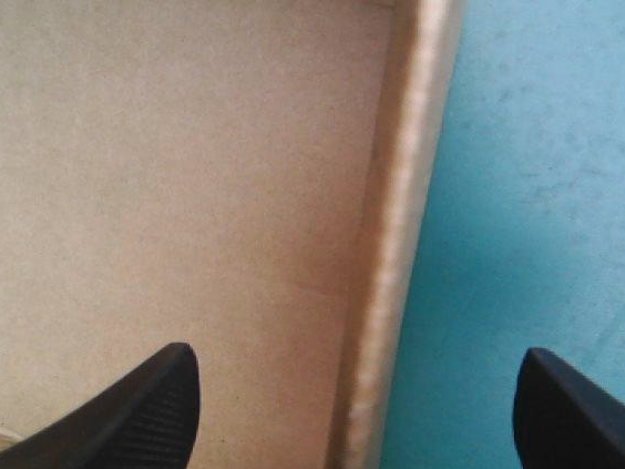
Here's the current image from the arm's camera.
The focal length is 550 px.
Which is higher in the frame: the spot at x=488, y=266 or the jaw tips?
the spot at x=488, y=266

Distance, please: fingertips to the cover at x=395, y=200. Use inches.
2.7 inches

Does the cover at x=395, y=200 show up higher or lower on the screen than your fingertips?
higher

